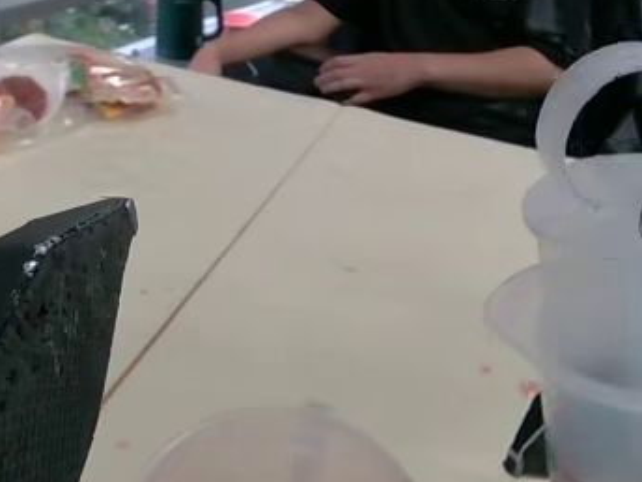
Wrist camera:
Any idea how far the surface at x=340, y=142 is from the surface at x=292, y=178? Give it in cm. Return JSON. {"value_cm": 9.5}
Who's closer to the camera, the surface at x=230, y=311 or the surface at x=577, y=361? Return JSON. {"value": "surface at x=577, y=361"}
From the viewpoint of this shot, is the surface at x=596, y=346 under 7 cm away? Return JSON. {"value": false}
Depth estimate for the surface at x=32, y=193, please. Give it in cm. Return JSON. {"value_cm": 54.6}
From this vantage point, how far off is the surface at x=340, y=142? Give it in cm. Return JSON. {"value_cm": 69.1}
For this photo, is the surface at x=292, y=178 or the surface at x=73, y=294 closer to the camera? Return JSON. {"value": "surface at x=73, y=294"}
Measure the surface at x=596, y=346 to the surface at x=230, y=311, straight line. Give it in cm. Return JSON. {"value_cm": 33.9}
